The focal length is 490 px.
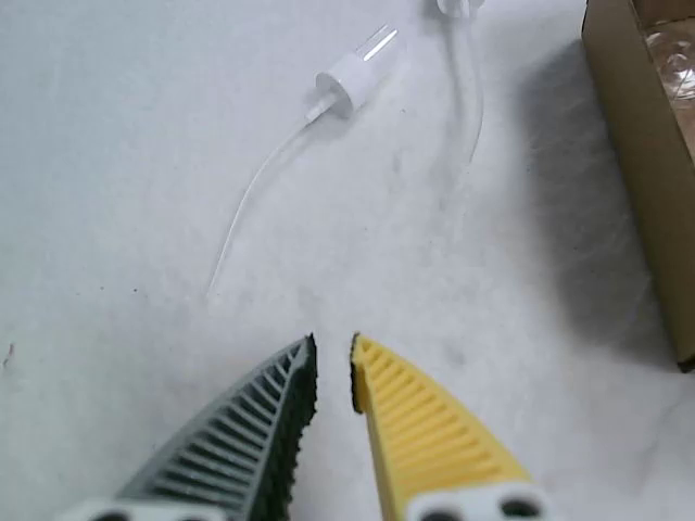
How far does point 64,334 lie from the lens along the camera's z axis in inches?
8.53

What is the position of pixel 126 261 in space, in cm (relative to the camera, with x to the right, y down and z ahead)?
(-10.2, -0.1, 22.7)

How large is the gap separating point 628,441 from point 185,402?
0.509 ft

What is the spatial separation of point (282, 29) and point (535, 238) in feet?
0.61

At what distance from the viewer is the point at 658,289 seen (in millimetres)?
169

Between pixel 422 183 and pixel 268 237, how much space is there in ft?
0.23

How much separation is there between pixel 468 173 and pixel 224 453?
0.16m

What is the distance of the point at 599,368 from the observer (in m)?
0.16

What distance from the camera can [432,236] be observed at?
0.653 feet

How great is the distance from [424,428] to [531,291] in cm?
9.7

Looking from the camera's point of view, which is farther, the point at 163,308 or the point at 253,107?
the point at 253,107

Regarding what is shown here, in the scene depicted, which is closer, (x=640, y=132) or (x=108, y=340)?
(x=640, y=132)

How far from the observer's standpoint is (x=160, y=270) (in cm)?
22.1

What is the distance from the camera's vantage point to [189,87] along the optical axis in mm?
272

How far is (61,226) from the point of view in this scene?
9.68 inches

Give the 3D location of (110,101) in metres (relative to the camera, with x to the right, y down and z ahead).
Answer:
(-0.136, -0.092, 0.281)

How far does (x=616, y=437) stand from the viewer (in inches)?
6.07

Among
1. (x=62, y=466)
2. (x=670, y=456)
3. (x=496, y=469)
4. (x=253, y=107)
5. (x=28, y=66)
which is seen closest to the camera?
(x=496, y=469)

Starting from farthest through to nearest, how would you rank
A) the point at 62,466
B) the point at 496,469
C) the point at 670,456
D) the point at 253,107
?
the point at 253,107 → the point at 62,466 → the point at 670,456 → the point at 496,469

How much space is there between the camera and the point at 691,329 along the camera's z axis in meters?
0.15

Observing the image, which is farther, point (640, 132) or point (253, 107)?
point (253, 107)

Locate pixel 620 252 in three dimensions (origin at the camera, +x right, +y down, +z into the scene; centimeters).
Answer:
(10.0, -0.4, 18.0)

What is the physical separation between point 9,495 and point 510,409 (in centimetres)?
19.2
